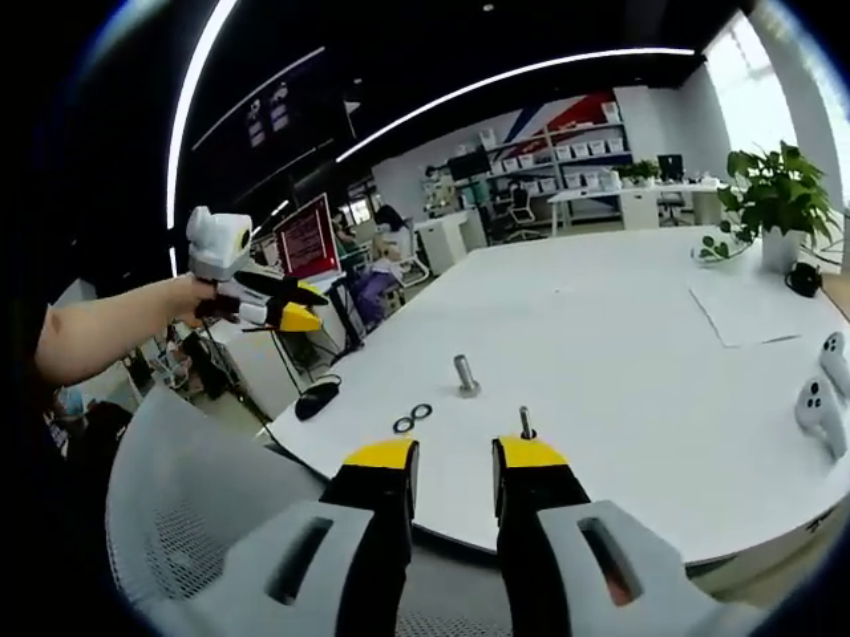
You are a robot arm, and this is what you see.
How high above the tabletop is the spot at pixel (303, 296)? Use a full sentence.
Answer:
Measured up from the tabletop, the spot at pixel (303, 296) is at 23.3 cm.
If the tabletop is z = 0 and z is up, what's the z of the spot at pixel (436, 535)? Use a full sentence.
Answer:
Measured up from the tabletop, the spot at pixel (436, 535) is at 0.0 cm.
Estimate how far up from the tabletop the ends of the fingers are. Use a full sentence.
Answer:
The tool tip's height over the tabletop is 18.2 cm.
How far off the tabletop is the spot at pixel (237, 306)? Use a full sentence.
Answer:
Relative to the tabletop, the height of the spot at pixel (237, 306) is 26.6 cm.
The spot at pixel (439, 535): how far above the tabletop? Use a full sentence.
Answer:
Relative to the tabletop, the height of the spot at pixel (439, 535) is 0.0 cm.
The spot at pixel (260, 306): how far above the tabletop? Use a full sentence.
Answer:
Measured up from the tabletop, the spot at pixel (260, 306) is at 25.3 cm.
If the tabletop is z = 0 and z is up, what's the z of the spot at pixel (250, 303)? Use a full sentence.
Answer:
Relative to the tabletop, the height of the spot at pixel (250, 303) is 26.2 cm.
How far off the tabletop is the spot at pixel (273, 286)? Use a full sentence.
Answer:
The spot at pixel (273, 286) is 26.3 cm above the tabletop.
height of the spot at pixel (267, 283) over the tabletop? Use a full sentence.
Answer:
Relative to the tabletop, the height of the spot at pixel (267, 283) is 27.1 cm.
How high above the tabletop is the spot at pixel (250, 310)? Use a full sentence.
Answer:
Relative to the tabletop, the height of the spot at pixel (250, 310) is 25.6 cm.
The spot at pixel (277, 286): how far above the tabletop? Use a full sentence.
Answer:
Measured up from the tabletop, the spot at pixel (277, 286) is at 26.1 cm.
